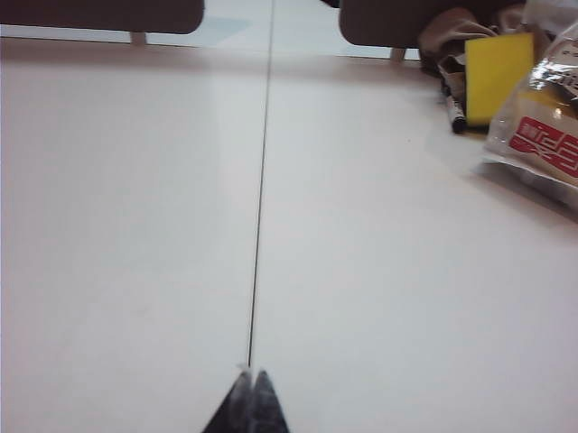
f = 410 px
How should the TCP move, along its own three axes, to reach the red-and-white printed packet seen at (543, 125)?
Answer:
8.4in to the right / 1.4in down / 10.9in forward.
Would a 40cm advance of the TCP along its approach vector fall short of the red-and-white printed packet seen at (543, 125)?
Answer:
Nope.
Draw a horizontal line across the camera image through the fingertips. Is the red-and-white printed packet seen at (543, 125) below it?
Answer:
Nope.
